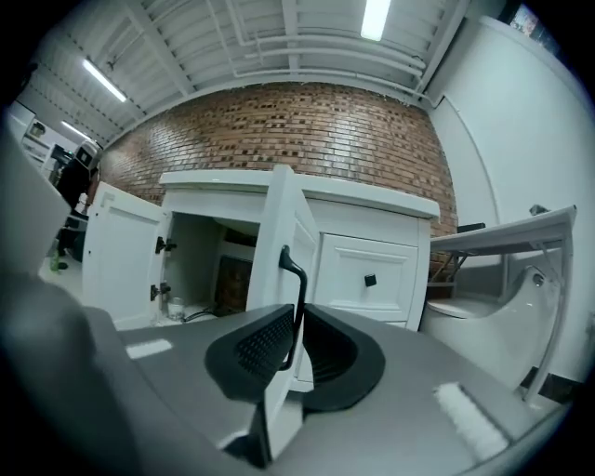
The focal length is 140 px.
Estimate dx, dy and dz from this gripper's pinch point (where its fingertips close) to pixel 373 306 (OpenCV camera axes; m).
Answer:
(0.207, 0.133, 0.224)

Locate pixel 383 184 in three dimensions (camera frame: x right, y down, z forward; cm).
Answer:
(59.5, -37.1, 87.0)

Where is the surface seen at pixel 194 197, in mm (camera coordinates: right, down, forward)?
(-359, -137, 410)

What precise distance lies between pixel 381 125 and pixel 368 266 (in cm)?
134.0

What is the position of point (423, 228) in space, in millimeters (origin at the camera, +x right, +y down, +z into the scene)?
(383, -27, 349)

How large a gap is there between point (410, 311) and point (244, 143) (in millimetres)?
1407

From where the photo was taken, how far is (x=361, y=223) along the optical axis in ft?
1.194

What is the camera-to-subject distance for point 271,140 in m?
0.964

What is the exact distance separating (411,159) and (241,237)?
4.724 feet

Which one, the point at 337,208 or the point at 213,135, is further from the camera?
the point at 213,135

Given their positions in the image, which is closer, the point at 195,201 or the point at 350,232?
the point at 350,232

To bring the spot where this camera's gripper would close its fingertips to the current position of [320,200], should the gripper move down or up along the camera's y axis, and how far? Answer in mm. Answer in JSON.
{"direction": "up", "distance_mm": 155}

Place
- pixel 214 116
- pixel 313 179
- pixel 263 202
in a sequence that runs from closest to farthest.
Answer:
pixel 313 179
pixel 263 202
pixel 214 116

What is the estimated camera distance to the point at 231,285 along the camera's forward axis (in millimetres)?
819

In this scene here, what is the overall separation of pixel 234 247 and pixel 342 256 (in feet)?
2.290

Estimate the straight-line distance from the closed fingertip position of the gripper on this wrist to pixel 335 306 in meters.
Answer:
0.283

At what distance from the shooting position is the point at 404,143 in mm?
906

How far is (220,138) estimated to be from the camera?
1013mm

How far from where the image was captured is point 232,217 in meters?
0.388

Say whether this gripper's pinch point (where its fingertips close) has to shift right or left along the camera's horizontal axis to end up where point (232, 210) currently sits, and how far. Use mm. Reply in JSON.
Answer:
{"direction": "left", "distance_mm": 190}

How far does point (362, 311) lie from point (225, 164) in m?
1.248

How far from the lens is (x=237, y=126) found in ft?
3.348

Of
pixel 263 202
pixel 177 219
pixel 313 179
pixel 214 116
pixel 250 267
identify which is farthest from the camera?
pixel 214 116

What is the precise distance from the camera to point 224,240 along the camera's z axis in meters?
0.841

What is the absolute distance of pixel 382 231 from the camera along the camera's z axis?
0.358 m

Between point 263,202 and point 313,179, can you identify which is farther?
point 263,202

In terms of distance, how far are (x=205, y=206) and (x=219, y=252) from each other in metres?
0.511
